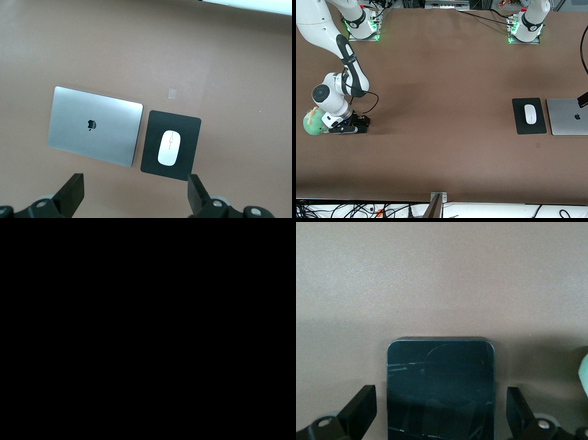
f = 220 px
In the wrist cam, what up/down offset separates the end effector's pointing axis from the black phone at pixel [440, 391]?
up 0.7 centimeters
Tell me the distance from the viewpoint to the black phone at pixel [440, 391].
around 15.0 centimeters
